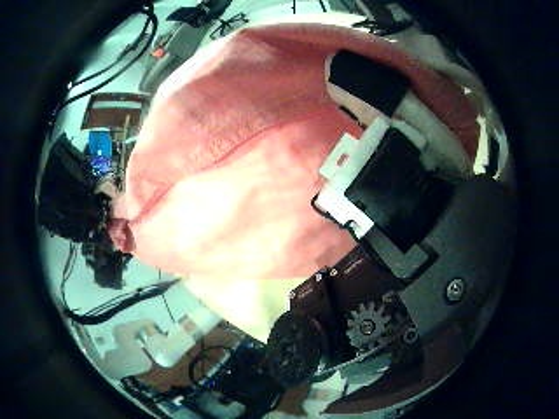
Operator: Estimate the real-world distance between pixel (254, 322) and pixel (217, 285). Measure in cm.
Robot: around 12.6 centimeters
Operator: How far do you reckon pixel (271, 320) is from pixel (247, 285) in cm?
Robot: around 9.8 centimeters
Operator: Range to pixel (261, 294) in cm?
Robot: around 21.0 centimeters
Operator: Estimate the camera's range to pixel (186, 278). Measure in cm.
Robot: around 35.7 centimeters
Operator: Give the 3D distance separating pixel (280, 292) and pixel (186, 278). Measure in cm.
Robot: around 37.0 centimeters
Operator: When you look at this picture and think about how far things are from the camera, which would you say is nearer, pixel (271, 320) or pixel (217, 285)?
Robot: pixel (271, 320)
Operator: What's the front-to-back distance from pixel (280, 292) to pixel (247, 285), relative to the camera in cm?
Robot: around 3.1 centimeters
